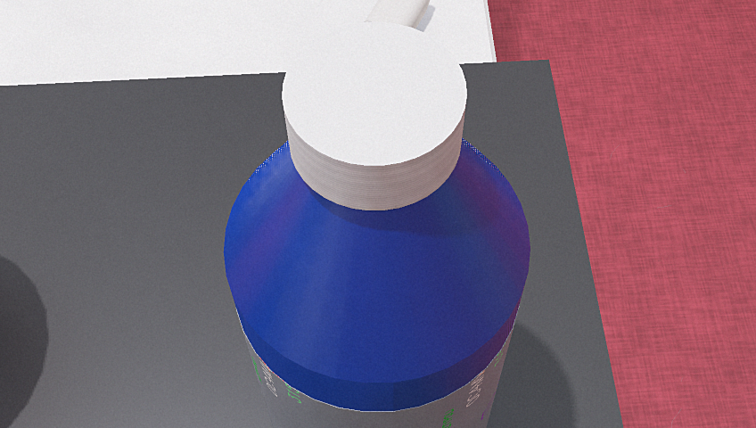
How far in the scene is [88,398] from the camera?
0.288m

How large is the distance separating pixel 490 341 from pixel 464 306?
0.040 feet

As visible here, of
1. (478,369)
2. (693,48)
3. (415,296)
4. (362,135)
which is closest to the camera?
(362,135)

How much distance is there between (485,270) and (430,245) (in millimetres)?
16

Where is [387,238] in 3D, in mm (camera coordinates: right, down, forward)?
(2, 4, 160)

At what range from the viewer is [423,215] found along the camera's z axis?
161 millimetres

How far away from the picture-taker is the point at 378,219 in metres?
0.159

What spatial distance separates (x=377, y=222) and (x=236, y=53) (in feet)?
0.731

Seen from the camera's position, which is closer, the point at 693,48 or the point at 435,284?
the point at 435,284

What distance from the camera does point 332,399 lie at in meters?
0.185

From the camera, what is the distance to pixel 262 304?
0.177 metres

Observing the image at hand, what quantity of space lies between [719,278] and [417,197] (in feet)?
3.003

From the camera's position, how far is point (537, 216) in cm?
32.2

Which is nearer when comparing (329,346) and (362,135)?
(362,135)

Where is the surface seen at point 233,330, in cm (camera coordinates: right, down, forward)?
(-4.7, 3.8, 30.0)

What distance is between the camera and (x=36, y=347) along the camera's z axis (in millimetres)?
297

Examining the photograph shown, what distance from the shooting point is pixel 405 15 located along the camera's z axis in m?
0.355

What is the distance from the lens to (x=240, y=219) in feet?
0.609

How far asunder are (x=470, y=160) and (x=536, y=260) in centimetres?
14.5

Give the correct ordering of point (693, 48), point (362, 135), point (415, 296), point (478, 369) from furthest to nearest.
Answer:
point (693, 48) > point (478, 369) > point (415, 296) > point (362, 135)

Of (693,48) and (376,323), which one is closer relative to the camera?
(376,323)

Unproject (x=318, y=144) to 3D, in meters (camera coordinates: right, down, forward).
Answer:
(-0.009, -0.011, 0.145)

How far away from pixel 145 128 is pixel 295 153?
20.4cm
